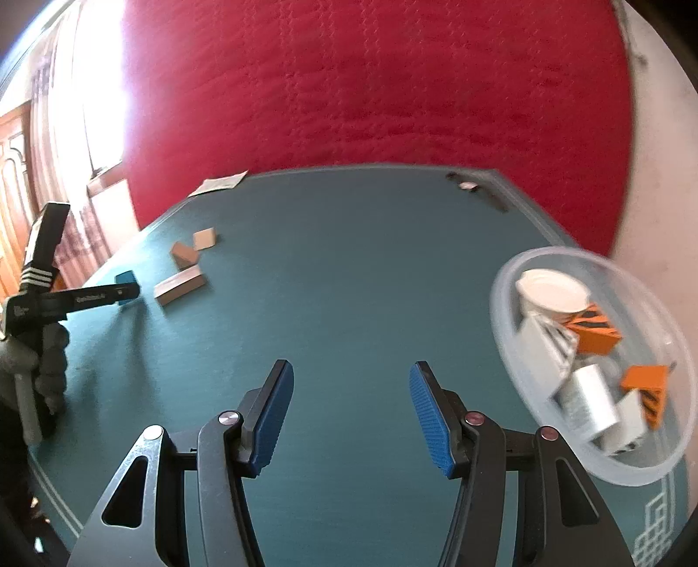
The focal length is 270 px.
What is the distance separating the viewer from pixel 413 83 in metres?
0.46

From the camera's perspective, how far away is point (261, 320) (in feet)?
0.71

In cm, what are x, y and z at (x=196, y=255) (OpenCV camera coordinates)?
(-20.1, -5.2, 31.1)

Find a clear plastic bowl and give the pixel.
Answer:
[506,279]

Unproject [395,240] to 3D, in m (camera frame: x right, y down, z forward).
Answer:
(0.053, -0.062, 0.299)

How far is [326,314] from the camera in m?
0.22

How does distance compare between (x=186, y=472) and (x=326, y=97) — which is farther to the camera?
(x=326, y=97)

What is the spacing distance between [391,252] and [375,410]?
175 millimetres

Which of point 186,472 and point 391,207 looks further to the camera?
point 391,207

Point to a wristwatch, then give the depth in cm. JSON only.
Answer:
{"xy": [475, 189], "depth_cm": 41.2}

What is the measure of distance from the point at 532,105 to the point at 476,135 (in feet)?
0.61

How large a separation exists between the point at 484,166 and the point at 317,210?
45.2cm

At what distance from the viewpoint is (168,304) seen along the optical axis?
243 mm

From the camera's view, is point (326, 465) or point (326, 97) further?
point (326, 97)

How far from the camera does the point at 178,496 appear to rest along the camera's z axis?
0.05 metres

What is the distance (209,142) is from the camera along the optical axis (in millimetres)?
601

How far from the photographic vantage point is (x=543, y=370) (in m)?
0.13

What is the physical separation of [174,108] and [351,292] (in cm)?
83.1

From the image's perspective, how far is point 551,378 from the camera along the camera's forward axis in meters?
0.12
